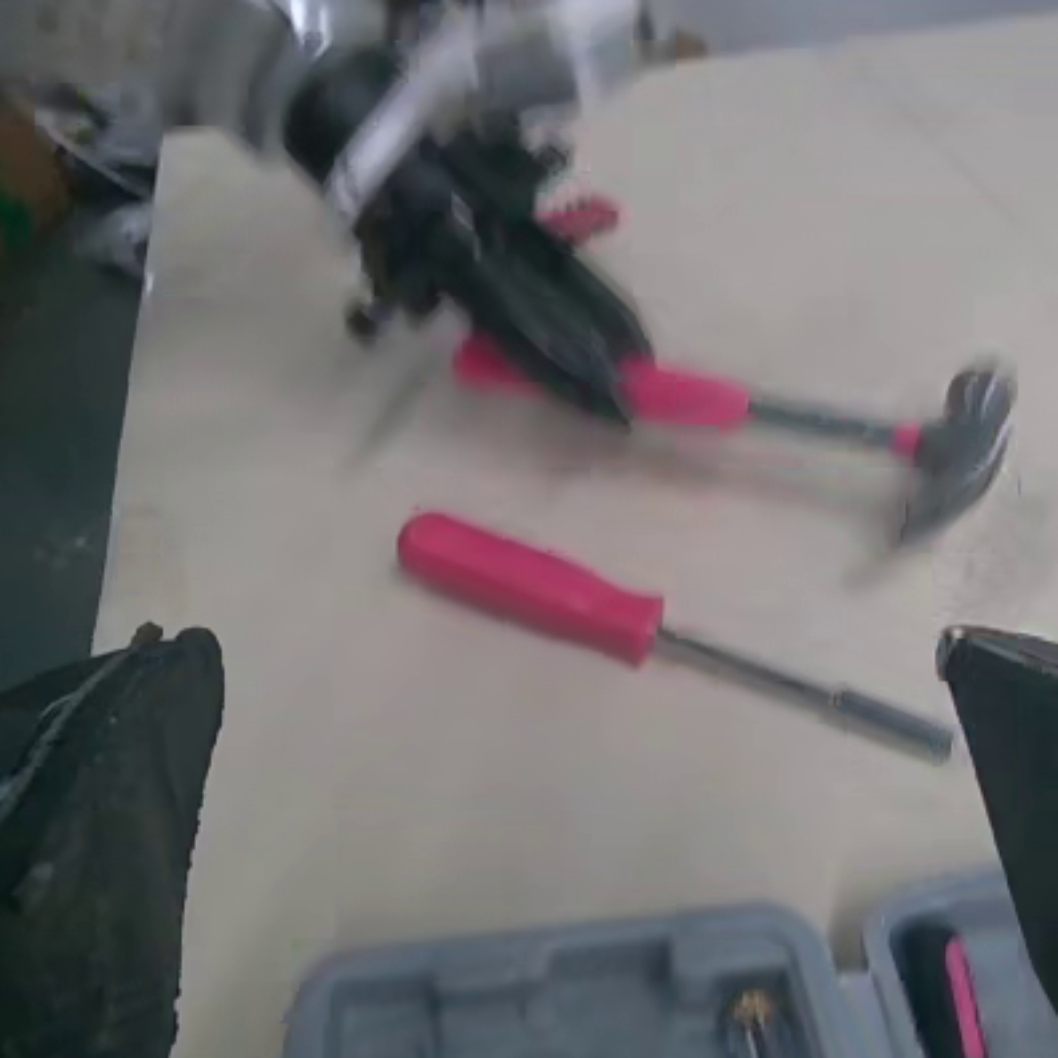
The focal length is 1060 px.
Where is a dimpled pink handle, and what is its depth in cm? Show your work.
Position in the image: (538, 589)
Opposite edges: (398, 537), (656, 633)
Span in pixels = sqrt((656 - 398)^2 + (633 - 537)^2) = 275 px
True span ≈ 8.5 cm
Distance = focal length * true span / span in pixels = 1060 * 8.5 / 275 = 32.8 cm
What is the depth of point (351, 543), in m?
0.351
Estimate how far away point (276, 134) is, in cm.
31.9
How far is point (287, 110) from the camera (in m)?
0.311
